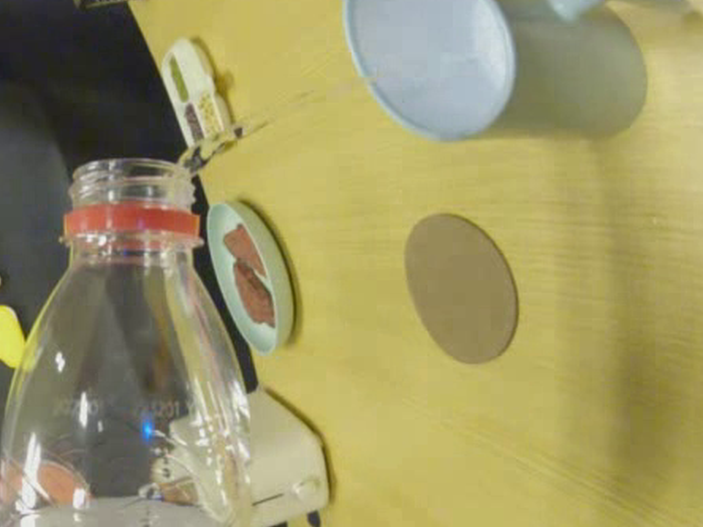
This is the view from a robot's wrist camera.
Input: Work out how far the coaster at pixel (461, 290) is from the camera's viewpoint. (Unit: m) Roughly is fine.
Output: roughly 0.34 m
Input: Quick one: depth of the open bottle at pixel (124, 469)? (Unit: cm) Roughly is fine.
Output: roughly 8 cm
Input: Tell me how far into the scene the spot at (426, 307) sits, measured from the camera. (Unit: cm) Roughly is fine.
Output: roughly 38 cm
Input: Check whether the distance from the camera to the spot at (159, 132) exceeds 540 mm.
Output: yep
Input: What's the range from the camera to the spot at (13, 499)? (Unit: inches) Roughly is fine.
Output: roughly 3 in
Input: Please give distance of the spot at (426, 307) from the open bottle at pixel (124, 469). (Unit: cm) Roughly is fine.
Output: roughly 31 cm
